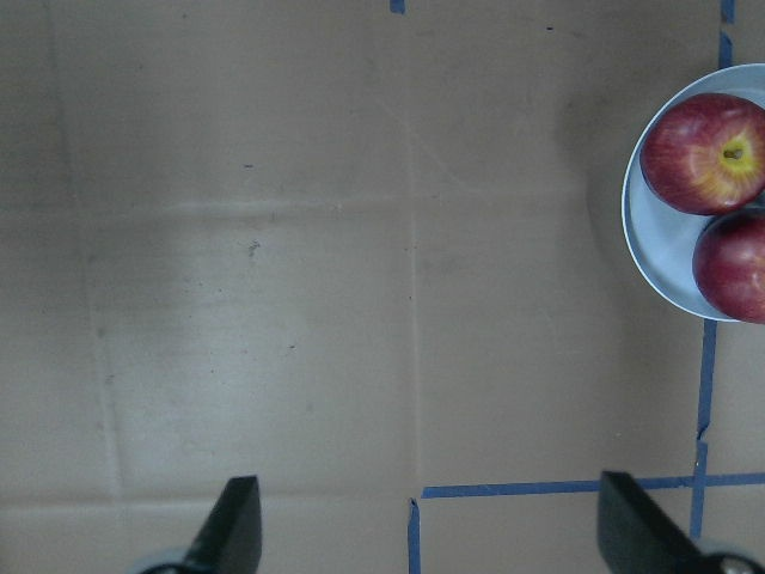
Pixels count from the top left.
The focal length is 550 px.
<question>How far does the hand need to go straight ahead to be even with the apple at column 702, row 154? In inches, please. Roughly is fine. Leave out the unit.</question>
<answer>8</answer>
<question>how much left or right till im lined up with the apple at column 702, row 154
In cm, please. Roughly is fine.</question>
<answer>18 right</answer>
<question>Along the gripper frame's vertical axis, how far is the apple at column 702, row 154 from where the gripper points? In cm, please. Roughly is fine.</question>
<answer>12 up</answer>
